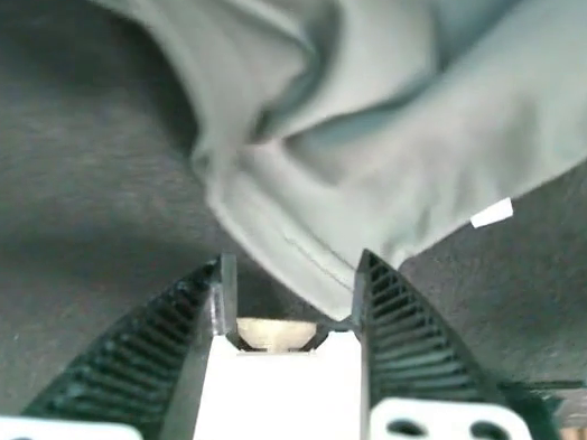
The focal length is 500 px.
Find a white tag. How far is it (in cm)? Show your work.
Location: (492, 214)
Endpoints: (472, 225), (511, 206)
Size in pixels = sqrt((511 - 472)^2 + (225 - 206)^2) = 43 px
True size: about 1.4 cm
Depth = focal length * true size / size in pixels = 500 * 1.4 / 43 = 16.3 cm
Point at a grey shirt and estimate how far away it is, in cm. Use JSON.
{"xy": [412, 85], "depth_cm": 14.6}
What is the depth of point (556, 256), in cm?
18.2
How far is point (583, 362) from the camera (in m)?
0.21
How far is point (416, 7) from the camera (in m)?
0.14
